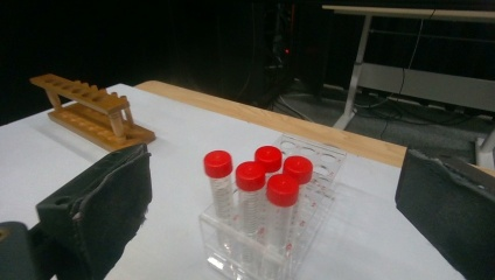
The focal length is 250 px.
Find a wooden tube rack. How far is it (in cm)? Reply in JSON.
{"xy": [91, 117], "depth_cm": 47.8}
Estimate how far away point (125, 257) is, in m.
0.26
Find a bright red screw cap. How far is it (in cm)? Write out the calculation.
Pixel: (298, 166)
Opposite edges: (286, 159), (311, 176)
Size in the image = √((311 − 286)² + (176 − 159)²) = 30 px
Actual size ≈ 2.1 cm
Distance from the camera = focal length × actual size / size in the image = 250 × 2.1 / 30 = 17.5 cm
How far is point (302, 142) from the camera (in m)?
0.30
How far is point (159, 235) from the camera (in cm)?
27.7
